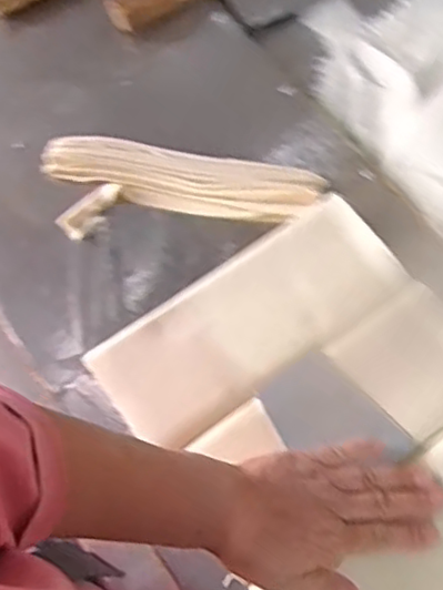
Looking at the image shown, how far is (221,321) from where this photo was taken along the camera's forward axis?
0.555m

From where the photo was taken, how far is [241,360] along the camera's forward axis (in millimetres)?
538

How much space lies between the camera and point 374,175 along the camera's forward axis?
0.636 m

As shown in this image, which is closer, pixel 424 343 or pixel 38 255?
pixel 424 343

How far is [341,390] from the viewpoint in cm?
50.9

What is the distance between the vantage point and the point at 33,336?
615 mm

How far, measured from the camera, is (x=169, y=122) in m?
0.690

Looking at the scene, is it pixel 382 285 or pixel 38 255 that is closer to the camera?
pixel 382 285

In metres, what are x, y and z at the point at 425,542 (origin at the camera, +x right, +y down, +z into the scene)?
(0.142, 0.173, 0.452)

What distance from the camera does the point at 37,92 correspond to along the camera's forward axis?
2.366ft

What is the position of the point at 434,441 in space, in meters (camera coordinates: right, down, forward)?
(0.161, 0.111, 0.495)

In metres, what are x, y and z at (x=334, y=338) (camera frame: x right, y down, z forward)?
(0.091, 0.036, 0.539)

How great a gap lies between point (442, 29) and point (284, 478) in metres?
0.508

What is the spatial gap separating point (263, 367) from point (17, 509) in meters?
0.244

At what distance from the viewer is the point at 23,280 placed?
2.085 feet

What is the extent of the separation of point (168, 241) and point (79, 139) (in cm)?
14.4

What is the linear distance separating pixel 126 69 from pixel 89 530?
1.601 feet

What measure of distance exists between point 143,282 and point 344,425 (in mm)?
226

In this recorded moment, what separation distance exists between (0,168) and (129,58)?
172mm

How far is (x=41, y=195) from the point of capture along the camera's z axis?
665mm
